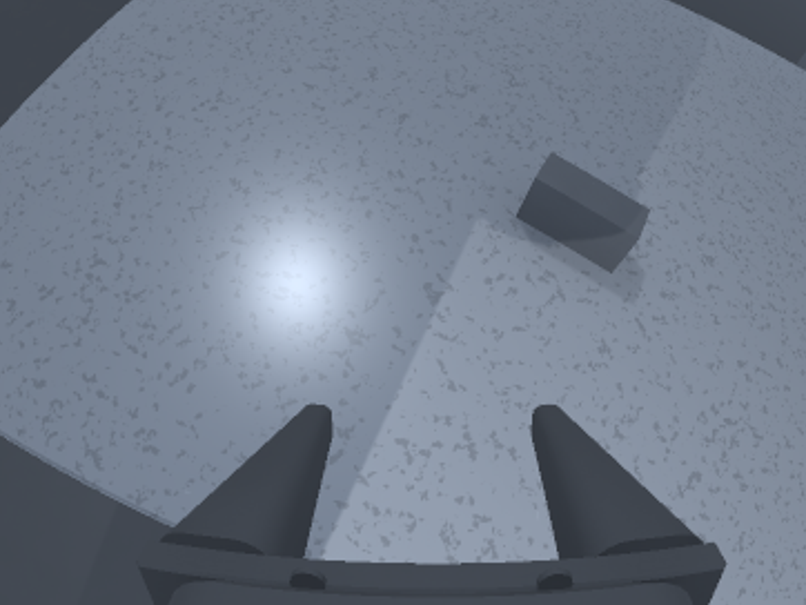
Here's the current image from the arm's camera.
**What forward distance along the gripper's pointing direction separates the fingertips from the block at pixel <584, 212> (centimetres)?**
About 20.0 cm, forward only.

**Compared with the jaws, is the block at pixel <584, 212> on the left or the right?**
It's right for the block at pixel <584, 212>.

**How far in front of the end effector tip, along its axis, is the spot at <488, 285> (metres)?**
Around 0.189 m to go.

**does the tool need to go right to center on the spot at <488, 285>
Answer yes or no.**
Yes.

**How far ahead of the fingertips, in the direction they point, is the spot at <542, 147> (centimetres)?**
About 28.4 cm, forward only.

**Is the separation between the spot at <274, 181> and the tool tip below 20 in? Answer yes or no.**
Yes.

